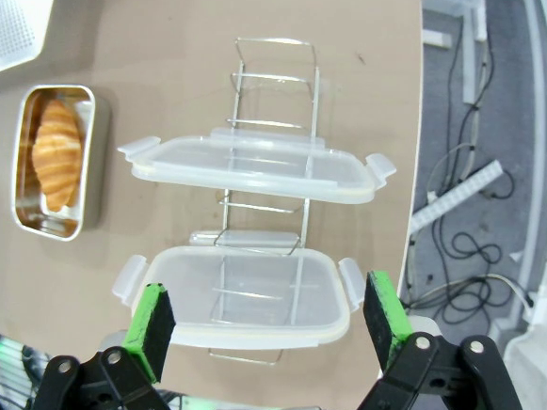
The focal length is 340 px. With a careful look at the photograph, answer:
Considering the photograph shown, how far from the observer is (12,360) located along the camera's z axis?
23.34 inches

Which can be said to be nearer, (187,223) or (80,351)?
(187,223)

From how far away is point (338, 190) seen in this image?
217mm

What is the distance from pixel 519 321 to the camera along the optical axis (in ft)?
3.91

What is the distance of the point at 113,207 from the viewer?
1.316 ft

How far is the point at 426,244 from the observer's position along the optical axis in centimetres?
124.6

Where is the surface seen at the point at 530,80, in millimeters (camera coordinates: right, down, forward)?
(1101, -543, 1105)

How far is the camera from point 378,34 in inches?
13.70

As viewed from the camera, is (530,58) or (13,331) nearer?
(13,331)

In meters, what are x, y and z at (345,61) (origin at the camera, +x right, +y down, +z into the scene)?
(0.080, -0.161, 0.356)

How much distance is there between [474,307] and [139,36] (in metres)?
1.51

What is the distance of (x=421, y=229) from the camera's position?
4.065 ft

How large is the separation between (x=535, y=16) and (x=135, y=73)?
166.7 centimetres

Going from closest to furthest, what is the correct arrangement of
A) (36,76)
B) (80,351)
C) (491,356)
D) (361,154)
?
(491,356) → (361,154) → (36,76) → (80,351)

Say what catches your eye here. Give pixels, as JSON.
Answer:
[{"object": "wire rack", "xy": [271, 82]}]

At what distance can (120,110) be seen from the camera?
1.268ft

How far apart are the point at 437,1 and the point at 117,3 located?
119.9 centimetres

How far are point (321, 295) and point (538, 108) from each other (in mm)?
1439
